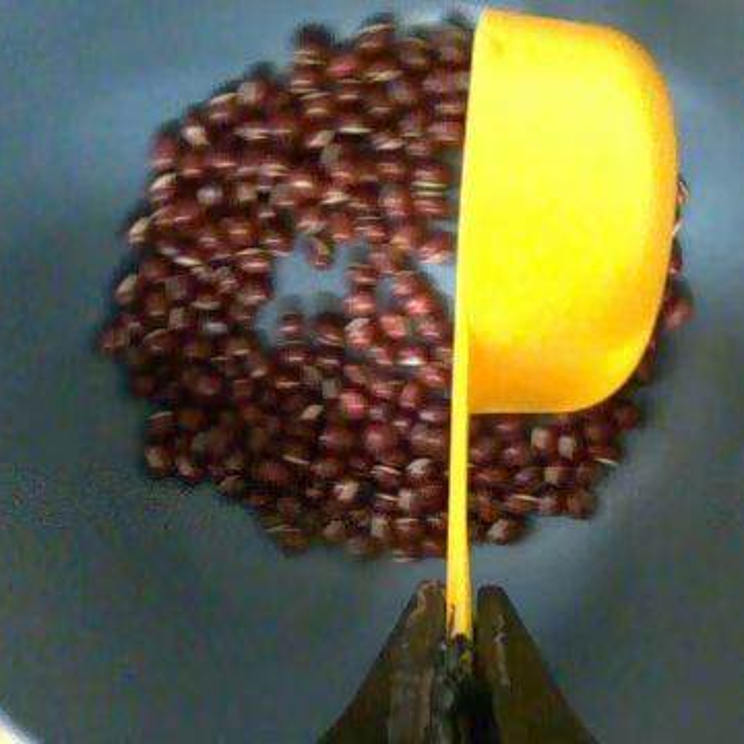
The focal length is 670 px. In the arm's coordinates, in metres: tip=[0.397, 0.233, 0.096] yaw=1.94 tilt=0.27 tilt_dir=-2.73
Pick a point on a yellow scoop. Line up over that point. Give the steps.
Yellow scoop: at (569, 162)
Spot straight below the gripper: (474, 459)
Offset right in the image ≈ 0.015 m
Offset up in the image ≈ 0.065 m
Image right, in the arm's axes = (cos(yaw), sin(yaw)) = (cos(1.94), sin(1.94)) = (-0.361, 0.933)
Image up, in the arm's axes = (-sin(yaw), cos(yaw)) = (-0.933, -0.361)
Move = offset right * image right + offset up * image up = 0.015 * (-0.361, 0.933) + 0.065 * (-0.933, -0.361) = (-0.066, -0.009) m
New position = tip + move = (0.397, 0.233) + (-0.066, -0.009) = (0.331, 0.224) m
Length of the move = sqrt((-0.066)^2 + (-0.009)^2) = 0.067 m
Already lined up (within 0.02 m)? 0.067 >= 0.02, so no
